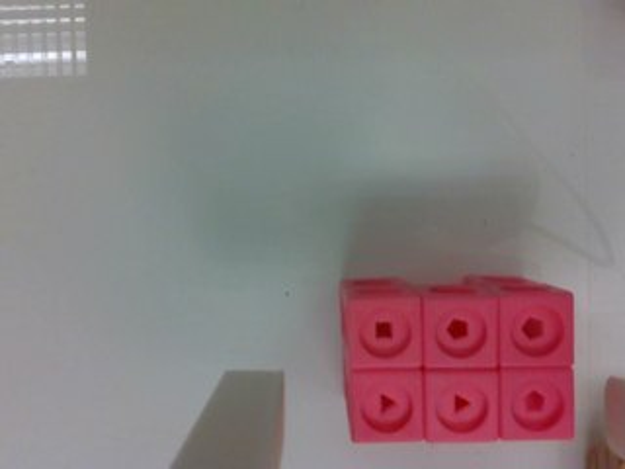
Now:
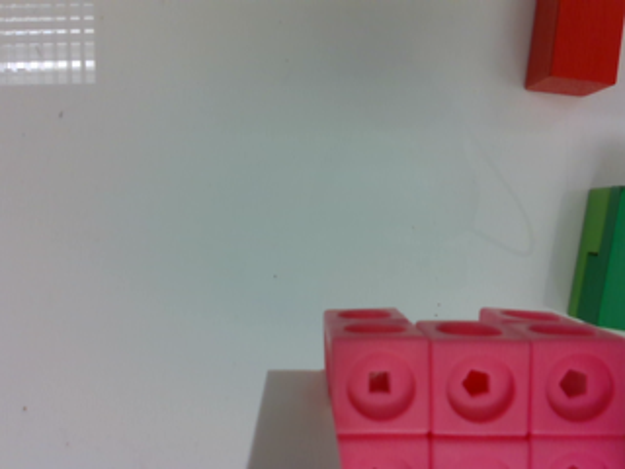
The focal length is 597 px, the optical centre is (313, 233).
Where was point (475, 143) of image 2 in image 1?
[574, 100]
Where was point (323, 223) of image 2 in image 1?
[354, 220]
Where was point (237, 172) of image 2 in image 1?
[229, 148]
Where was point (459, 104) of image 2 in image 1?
[551, 43]
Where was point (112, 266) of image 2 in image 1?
[52, 286]
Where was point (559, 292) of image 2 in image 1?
out of view
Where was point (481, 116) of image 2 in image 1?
[582, 60]
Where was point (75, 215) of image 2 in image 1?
out of view
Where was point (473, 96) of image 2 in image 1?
[571, 32]
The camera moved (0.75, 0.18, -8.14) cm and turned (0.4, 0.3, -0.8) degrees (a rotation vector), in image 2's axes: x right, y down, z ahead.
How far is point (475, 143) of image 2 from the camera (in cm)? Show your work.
Match in image 1: (574, 100)
Lens distortion: small
With the camera's turn undone = (574, 100) rotated by (-0.4, -0.3, 0.8) degrees = (572, 108)
Disparity in x = 572 - 475 = 97 px
Pixels from centre = 572 - 313 = 259 px
Depth = (focal length × move right - pixels from centre × move ahead) / disparity = (597 × 0.75 - 259 × (-8.14)) / 97 = (447.75 - (-2108.26)) / 97 = 2556.01 / 97 = 26.4 cm
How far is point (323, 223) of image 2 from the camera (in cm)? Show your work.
Match in image 1: (354, 220)
Lens distortion: small
With the camera's turn undone = (354, 220) rotated by (-0.4, -0.3, 0.8) degrees = (351, 225)
Disparity in x = 351 - 323 = 28 px
Pixels from centre = 351 - 313 = 38 px
Depth = (focal length × move right - pixels from centre × move ahead) / disparity = (597 × 0.75 - 38 × (-8.14)) / 28 = (447.75 - (-309.32)) / 28 = 757.07 / 28 = 27.0 cm
